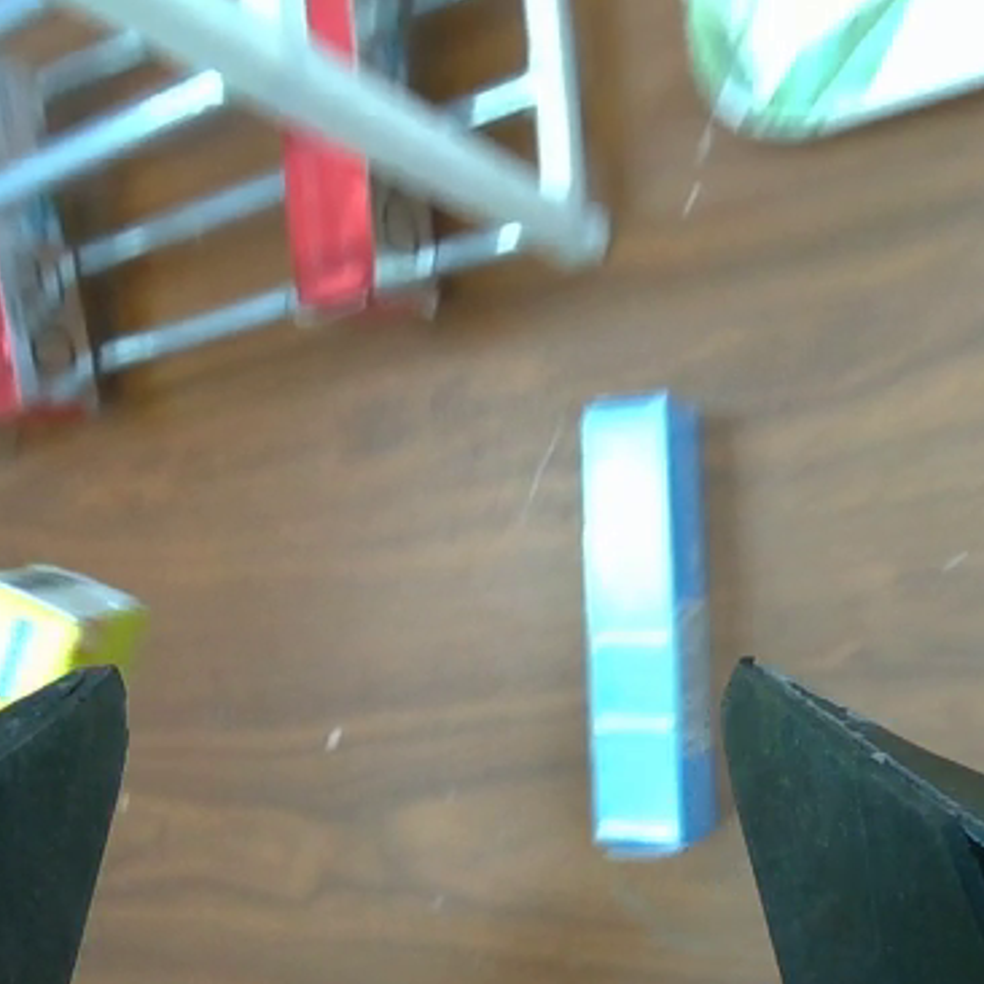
- For grasp planning: is the width of the blue carton seen at (643,557) more than 9.1 centimeters? Format: JSON
- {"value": false}
- Right or left: which way would the blue carton seen at (643,557) need to move to be horizontally centred in the frame? Format: JSON
- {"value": "left"}
